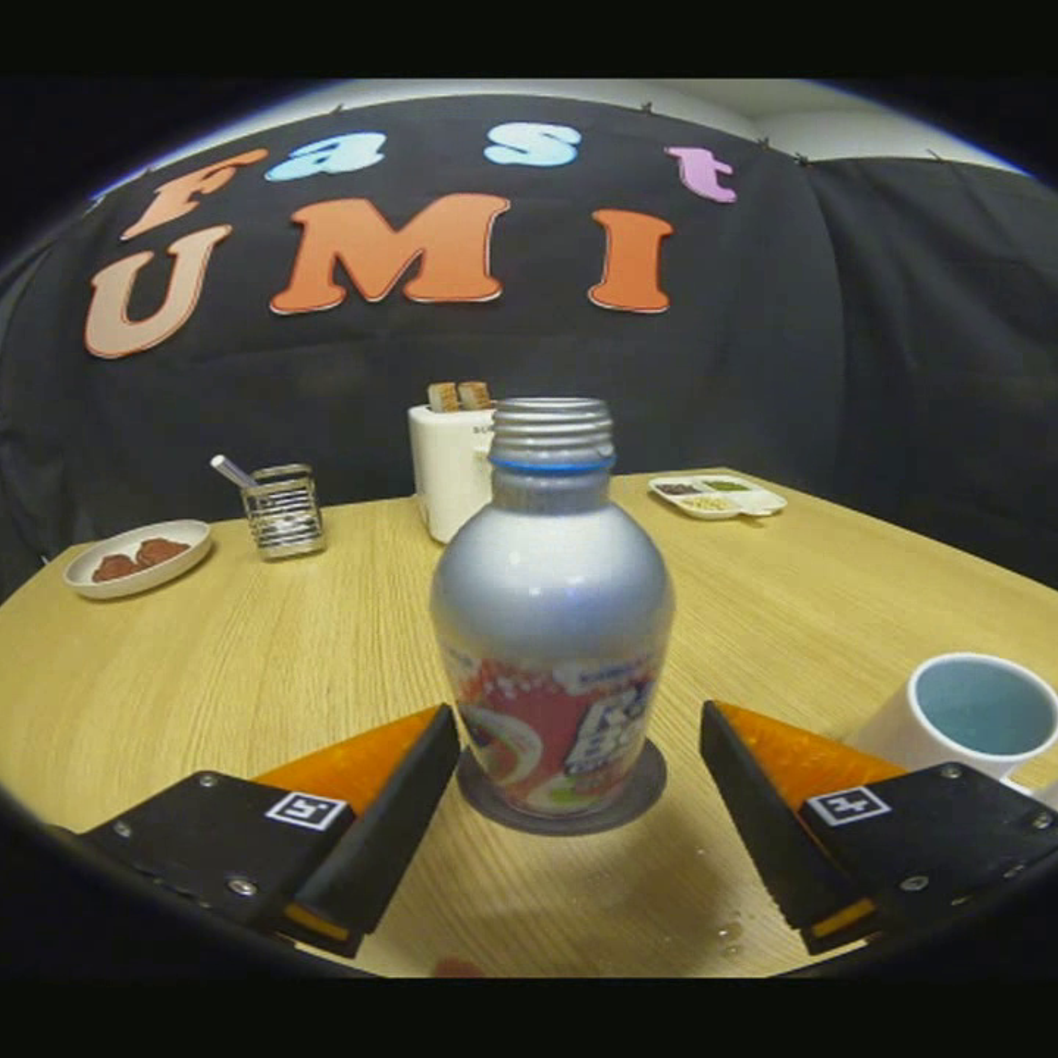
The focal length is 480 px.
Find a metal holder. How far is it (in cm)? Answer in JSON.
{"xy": [282, 510], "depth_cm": 37.2}
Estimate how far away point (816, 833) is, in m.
0.066
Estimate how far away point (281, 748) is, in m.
0.182
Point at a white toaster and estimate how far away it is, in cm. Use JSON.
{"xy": [450, 466], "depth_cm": 40.6}
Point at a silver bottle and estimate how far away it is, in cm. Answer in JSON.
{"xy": [553, 617], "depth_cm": 10.3}
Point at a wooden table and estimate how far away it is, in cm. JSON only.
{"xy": [229, 661], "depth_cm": 23.9}
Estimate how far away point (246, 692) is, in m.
0.216
